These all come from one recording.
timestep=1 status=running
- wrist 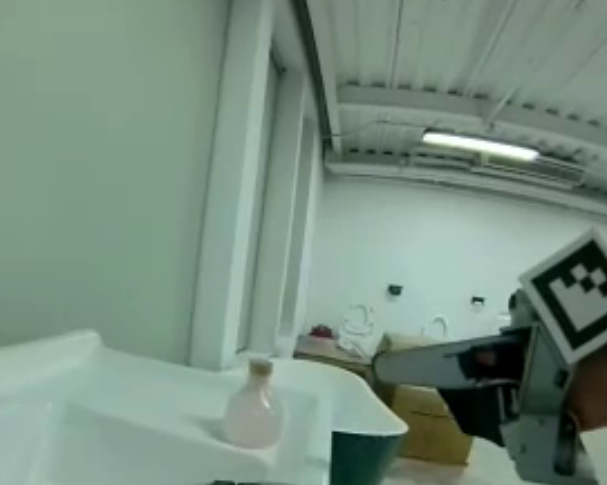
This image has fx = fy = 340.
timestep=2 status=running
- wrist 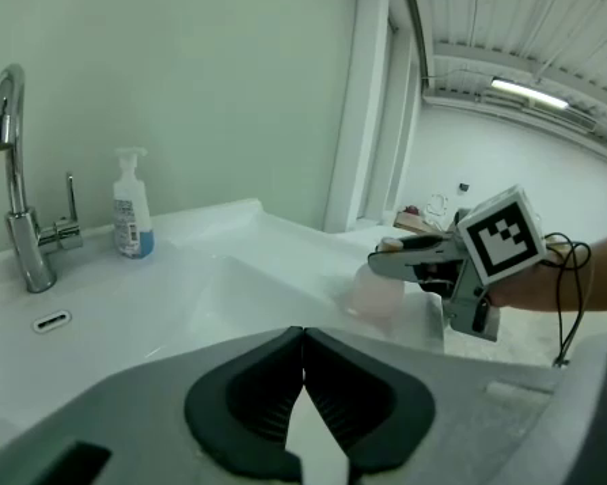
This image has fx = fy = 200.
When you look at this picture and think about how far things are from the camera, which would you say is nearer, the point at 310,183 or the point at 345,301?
The point at 345,301.
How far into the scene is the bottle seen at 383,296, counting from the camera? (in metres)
Approximately 0.27 m.
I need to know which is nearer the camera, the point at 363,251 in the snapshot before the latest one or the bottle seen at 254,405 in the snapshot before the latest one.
The bottle seen at 254,405 in the snapshot before the latest one.
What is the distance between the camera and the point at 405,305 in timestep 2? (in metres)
Approximately 0.28 m.
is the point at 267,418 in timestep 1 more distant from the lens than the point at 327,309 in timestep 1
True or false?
False.
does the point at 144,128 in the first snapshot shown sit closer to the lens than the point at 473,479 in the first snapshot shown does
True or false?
True.
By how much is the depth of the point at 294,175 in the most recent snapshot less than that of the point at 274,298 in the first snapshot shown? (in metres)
1.46 m.
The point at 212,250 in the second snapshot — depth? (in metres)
Approximately 0.38 m.
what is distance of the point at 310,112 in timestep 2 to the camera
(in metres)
Approximately 0.85 m.
